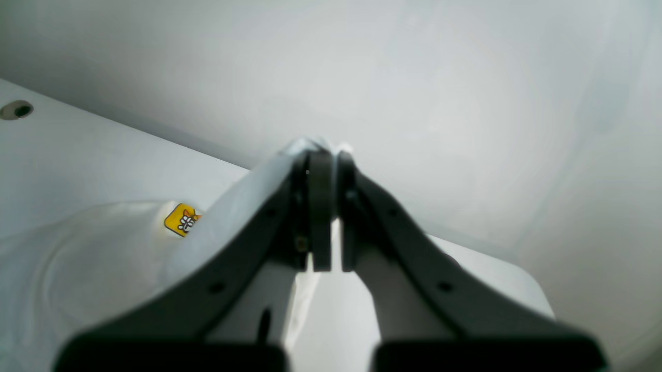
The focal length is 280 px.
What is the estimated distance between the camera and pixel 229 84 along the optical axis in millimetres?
597

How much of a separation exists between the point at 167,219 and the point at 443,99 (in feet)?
1.774

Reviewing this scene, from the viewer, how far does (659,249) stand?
66.5 centimetres

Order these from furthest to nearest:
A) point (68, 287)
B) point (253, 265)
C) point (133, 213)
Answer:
point (133, 213), point (68, 287), point (253, 265)

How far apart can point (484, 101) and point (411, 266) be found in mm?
579

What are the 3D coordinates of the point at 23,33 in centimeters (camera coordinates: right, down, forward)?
(-67.0, -33.3, 59.9)

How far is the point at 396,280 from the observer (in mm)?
69

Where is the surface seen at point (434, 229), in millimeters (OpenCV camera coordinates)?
(265, 110, 733)

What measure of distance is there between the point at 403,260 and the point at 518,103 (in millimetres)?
602

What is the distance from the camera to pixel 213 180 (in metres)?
0.560

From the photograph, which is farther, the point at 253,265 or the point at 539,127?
the point at 539,127

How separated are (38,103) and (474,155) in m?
0.917

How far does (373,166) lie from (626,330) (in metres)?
0.959

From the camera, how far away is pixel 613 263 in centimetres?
71.0

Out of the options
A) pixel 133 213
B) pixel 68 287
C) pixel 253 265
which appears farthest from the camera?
pixel 133 213

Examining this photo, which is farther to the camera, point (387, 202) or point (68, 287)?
point (68, 287)

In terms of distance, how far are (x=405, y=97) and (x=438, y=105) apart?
67mm

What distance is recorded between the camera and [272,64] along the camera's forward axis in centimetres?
56.0

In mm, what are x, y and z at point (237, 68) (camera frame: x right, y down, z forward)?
(-191, -240, 575)

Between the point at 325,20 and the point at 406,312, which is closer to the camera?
the point at 406,312

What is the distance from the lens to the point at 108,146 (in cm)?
54.3

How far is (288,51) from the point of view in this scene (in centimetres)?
54.3

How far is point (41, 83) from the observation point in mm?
662
